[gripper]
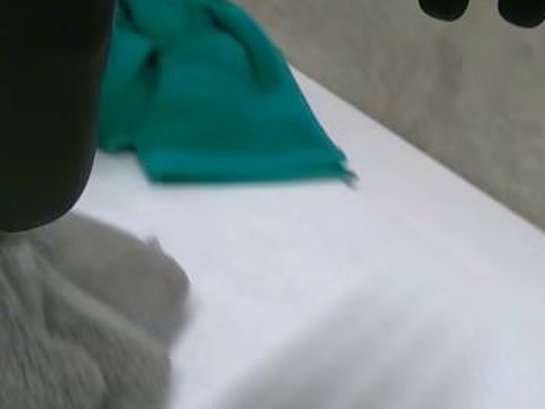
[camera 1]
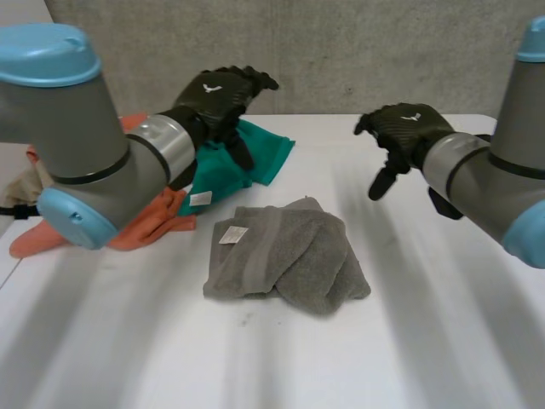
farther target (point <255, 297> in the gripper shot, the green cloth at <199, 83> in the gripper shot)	The green cloth at <199, 83> in the gripper shot.
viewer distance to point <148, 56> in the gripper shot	48.0 centimetres.
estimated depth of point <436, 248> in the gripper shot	49.8 centimetres.
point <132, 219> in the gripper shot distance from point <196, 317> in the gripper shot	8.7 centimetres.
